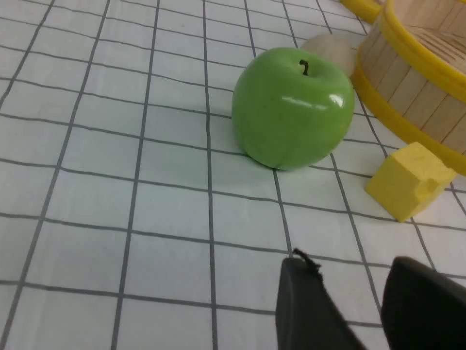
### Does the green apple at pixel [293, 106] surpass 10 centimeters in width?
nope

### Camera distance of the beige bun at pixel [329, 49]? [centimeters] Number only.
42.0

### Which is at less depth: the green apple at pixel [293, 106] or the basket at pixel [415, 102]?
green apple

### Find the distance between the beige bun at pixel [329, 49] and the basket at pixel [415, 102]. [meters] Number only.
0.105

